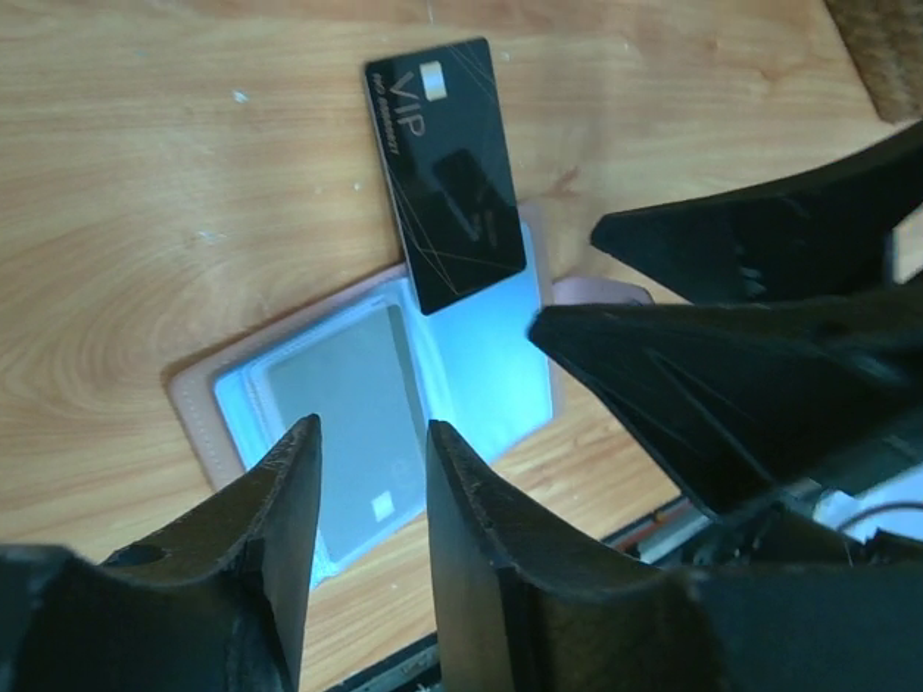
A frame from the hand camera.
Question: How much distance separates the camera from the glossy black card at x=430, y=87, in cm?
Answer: Estimated at 21.1 centimeters.

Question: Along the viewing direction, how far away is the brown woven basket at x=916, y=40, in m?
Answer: Somewhere near 0.333 meters.

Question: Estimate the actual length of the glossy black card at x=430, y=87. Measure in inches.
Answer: That's around 3.3 inches.

